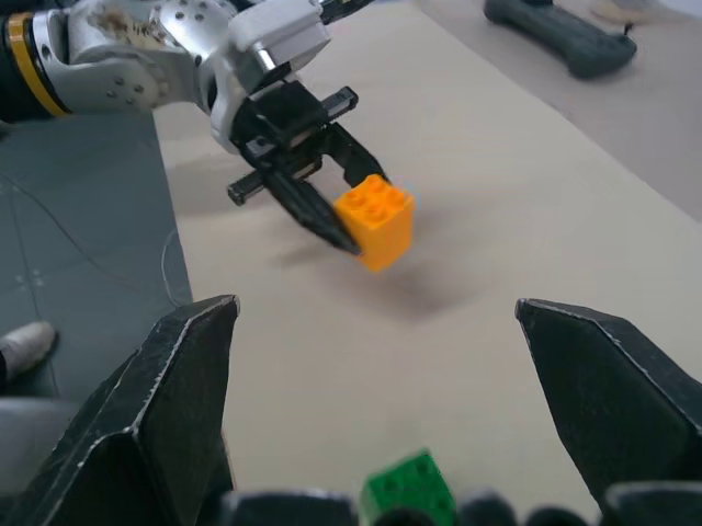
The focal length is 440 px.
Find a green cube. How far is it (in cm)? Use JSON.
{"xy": [408, 487], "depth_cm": 18.7}
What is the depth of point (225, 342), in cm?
9.2
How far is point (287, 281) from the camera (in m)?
0.289
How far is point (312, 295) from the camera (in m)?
0.282
